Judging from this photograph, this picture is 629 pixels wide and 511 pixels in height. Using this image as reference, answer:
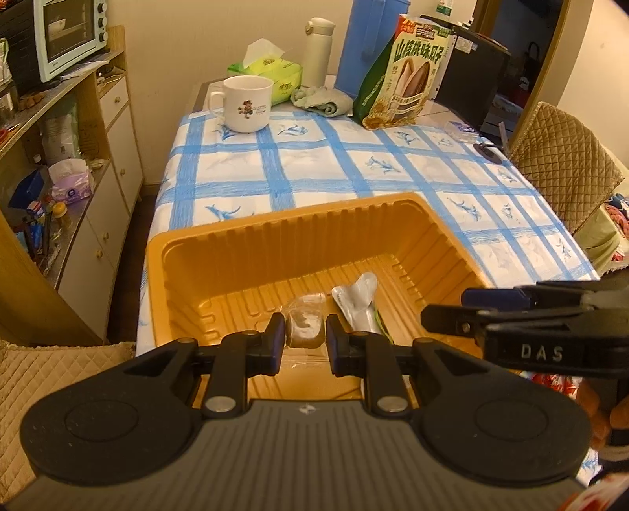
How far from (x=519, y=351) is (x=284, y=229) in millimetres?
202

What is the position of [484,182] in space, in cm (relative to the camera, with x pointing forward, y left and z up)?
(50.3, -36.0, 13.4)

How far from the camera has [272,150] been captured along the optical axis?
1.424 feet

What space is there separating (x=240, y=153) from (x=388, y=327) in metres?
0.321

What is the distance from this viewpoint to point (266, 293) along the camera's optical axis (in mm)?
272

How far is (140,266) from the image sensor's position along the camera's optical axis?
107.8 cm

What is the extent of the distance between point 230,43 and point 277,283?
1106 mm

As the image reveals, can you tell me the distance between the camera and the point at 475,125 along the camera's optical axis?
1035 millimetres

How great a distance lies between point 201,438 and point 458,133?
0.751 m

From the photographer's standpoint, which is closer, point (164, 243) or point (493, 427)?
point (493, 427)

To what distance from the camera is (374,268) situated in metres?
0.309

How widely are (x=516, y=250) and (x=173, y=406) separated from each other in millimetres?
491

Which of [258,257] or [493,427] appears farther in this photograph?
[258,257]

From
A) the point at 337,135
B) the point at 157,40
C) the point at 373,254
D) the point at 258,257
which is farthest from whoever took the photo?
the point at 157,40

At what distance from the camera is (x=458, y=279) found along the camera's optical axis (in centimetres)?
25.7

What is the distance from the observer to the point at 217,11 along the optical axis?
31.92 inches

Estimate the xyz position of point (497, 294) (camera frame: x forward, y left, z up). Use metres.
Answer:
(0.177, -0.137, -0.033)

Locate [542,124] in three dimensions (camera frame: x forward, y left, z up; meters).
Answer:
(0.752, -0.879, 0.465)

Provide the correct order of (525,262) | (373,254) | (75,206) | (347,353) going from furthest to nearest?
(75,206)
(525,262)
(373,254)
(347,353)

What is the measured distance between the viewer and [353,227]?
28.4cm

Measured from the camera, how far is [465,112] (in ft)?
3.224

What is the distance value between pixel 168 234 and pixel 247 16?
1099mm

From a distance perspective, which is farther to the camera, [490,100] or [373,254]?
[490,100]
